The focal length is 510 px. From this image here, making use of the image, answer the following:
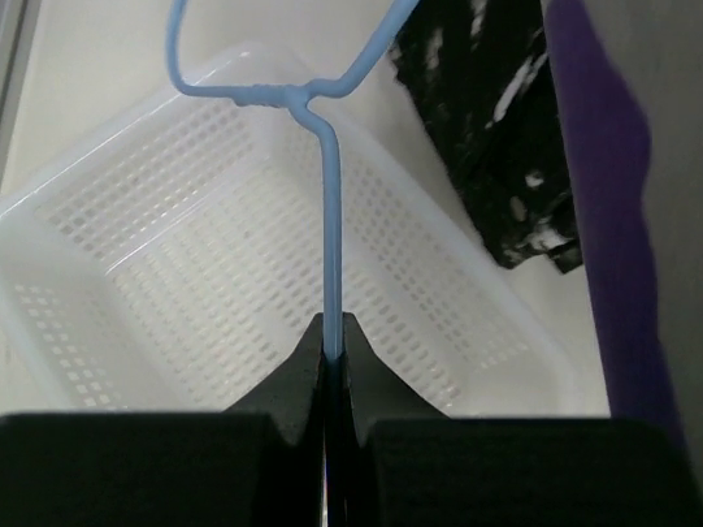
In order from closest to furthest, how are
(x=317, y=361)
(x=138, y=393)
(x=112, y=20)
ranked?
(x=317, y=361) < (x=138, y=393) < (x=112, y=20)

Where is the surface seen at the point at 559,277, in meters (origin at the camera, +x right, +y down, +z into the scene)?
(0.176, 0.012, 0.432)

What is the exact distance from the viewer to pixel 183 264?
1.395ft

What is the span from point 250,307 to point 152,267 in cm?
9.1

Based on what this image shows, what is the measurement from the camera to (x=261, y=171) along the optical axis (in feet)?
1.473

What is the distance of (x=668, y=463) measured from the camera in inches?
1.31

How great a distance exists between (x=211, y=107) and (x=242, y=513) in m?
0.376

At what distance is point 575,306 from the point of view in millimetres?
426

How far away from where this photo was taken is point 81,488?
31 mm

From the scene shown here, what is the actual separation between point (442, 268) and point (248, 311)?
0.532ft

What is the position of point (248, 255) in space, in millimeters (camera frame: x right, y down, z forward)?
(-87, -7, 428)

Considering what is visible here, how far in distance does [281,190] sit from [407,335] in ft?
0.541

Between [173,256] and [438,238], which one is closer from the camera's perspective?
[438,238]

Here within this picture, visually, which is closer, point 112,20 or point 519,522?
point 519,522

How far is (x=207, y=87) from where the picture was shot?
1.184 feet

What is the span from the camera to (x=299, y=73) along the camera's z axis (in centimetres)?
37.1

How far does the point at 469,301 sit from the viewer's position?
1.173 feet
